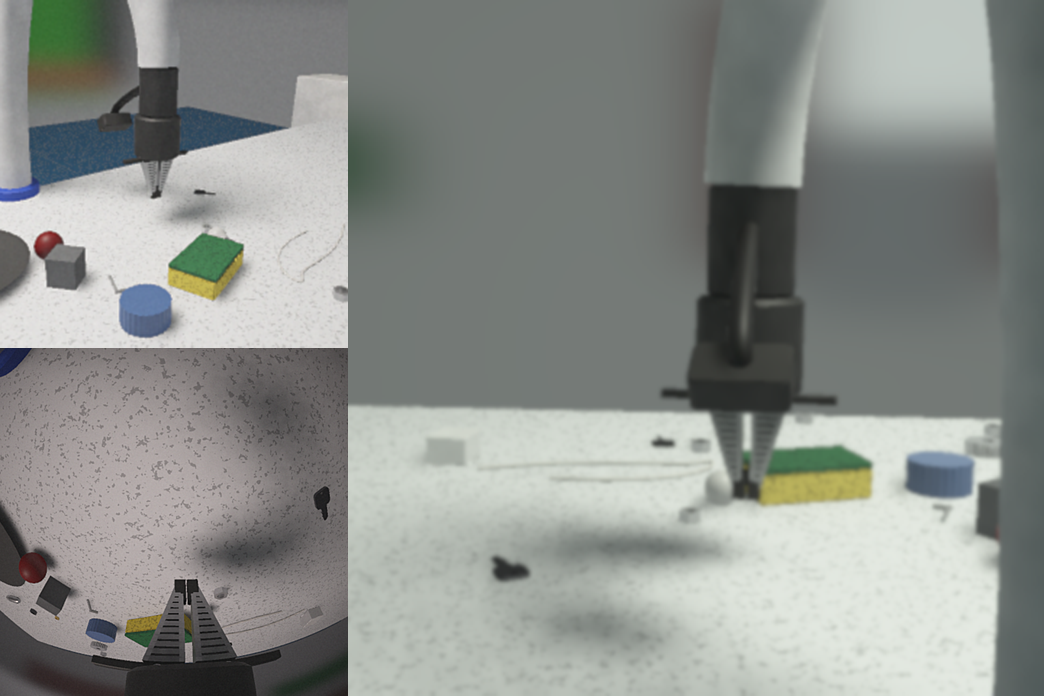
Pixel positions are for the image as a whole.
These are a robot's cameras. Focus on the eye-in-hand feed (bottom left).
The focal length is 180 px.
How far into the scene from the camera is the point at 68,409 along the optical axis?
10.0cm

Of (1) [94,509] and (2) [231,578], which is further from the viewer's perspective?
(2) [231,578]

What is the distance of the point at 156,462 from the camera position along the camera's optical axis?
127 millimetres

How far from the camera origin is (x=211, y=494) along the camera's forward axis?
0.464ft

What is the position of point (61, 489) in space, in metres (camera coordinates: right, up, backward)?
(-0.101, 0.030, -0.137)

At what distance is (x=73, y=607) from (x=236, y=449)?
1.074 feet

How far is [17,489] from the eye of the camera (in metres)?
0.134

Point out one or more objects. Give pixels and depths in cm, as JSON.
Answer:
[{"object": "nut", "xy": [219, 591], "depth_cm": 20.2}, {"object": "cap", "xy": [102, 630], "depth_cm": 24.9}, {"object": "sponge", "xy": [147, 628], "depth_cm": 22.9}, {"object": "block", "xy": [53, 596], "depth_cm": 18.9}, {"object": "hex key", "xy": [90, 608], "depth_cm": 24.0}, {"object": "ball", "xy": [33, 567], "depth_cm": 15.6}]

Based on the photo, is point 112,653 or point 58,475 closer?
point 58,475

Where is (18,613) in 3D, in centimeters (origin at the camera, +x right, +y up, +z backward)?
(-45.6, -27.0, -32.9)

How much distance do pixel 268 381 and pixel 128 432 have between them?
0.113m

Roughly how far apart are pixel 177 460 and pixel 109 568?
5.52 inches

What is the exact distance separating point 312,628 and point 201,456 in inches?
23.50

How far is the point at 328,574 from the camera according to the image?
0.690 feet

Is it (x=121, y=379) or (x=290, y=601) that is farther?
(x=290, y=601)

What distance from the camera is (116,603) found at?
0.232m

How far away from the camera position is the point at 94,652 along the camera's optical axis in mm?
426

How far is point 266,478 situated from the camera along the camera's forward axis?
133 millimetres
